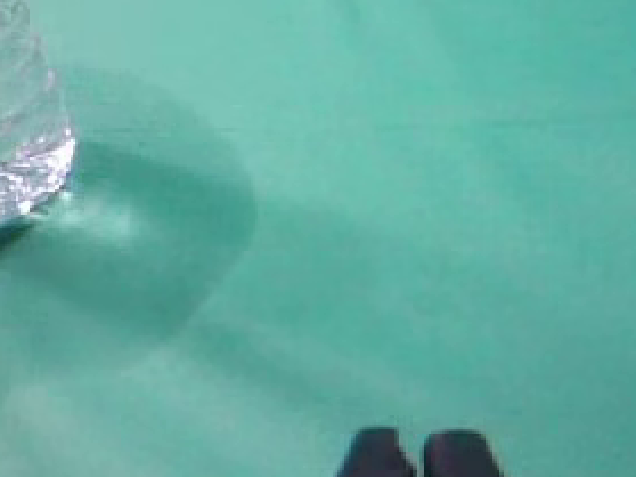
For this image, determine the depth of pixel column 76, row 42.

approximately 438mm

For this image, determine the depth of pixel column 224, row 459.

approximately 281mm

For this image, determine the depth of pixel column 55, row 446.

approximately 291mm

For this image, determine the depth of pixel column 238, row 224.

approximately 346mm

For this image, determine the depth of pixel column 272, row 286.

approximately 324mm

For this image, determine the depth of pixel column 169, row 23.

approximately 441mm

